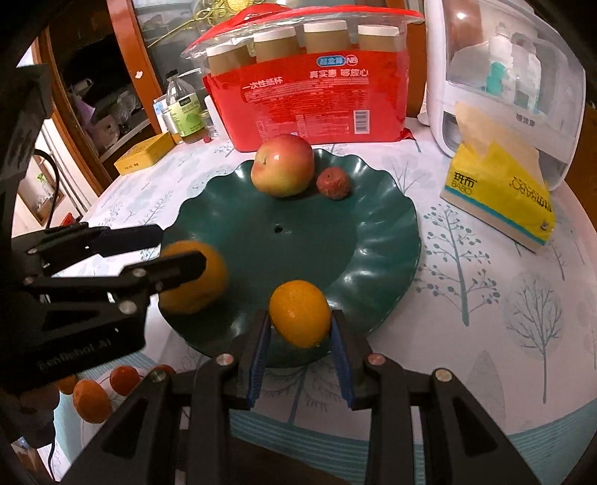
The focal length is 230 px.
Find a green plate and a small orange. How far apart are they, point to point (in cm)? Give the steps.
Green plate: at (357, 246), depth ≈ 18.7 cm
Small orange: at (299, 309), depth ≈ 10.8 cm
Difference in the image plane ≈ 5.9 cm
Depth difference = 18.7 − 10.8 = 7.9 cm
Total distance = √(difference in the image plane² + depth difference²) = √(5.9² + 7.9²) = 9.9 cm
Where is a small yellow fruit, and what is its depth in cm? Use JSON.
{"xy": [191, 297], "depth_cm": 14.4}
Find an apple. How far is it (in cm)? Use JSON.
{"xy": [283, 171], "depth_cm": 20.2}
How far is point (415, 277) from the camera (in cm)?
16.5
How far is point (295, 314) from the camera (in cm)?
10.7
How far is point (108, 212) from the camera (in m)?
0.36
